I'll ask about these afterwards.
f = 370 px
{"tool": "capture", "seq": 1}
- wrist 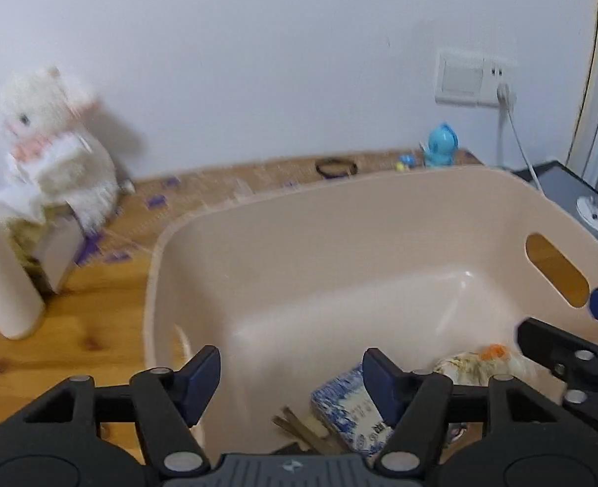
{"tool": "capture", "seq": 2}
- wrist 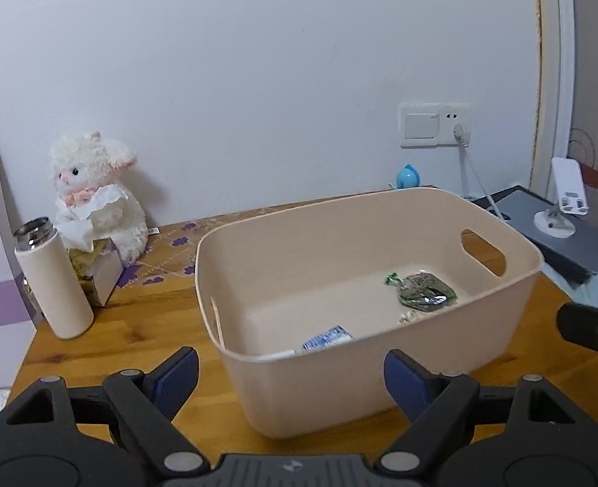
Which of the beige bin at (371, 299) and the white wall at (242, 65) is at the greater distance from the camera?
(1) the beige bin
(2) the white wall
2

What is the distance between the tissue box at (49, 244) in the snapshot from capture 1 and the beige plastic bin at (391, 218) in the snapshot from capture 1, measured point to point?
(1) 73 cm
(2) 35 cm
2

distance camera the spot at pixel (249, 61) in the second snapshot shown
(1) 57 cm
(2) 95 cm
1

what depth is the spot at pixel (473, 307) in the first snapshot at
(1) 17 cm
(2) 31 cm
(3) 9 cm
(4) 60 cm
2

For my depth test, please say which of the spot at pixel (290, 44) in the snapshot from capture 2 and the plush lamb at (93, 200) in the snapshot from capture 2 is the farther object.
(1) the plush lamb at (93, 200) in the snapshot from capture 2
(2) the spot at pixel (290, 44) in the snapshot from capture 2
2

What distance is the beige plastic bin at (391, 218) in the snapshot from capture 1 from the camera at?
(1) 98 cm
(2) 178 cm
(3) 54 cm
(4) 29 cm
4

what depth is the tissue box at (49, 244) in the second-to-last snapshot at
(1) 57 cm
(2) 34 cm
2

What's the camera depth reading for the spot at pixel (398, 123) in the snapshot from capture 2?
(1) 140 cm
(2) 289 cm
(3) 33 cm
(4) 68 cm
4

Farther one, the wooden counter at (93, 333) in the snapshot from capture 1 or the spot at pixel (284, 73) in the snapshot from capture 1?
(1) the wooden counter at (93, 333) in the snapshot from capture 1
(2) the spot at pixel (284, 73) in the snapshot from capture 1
2

